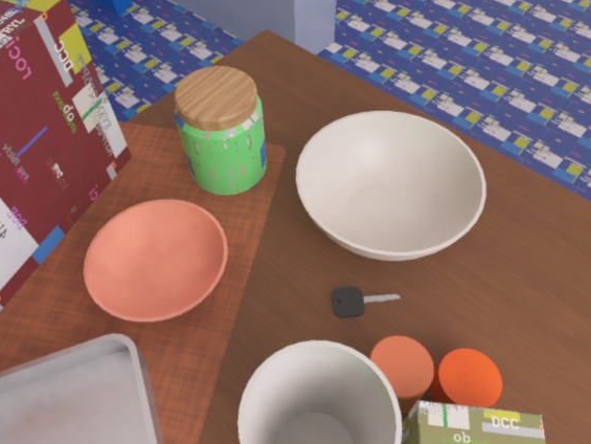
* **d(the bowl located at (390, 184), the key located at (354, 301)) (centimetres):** 13.7
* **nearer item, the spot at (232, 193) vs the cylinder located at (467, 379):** cylinder located at (467, 379)
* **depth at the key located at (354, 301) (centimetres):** 42.9
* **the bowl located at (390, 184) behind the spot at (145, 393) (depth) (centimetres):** 14.3
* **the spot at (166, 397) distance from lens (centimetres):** 38.6
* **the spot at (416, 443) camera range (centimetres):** 30.4
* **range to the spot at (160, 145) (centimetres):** 54.4
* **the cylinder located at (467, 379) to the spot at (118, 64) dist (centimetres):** 165.5
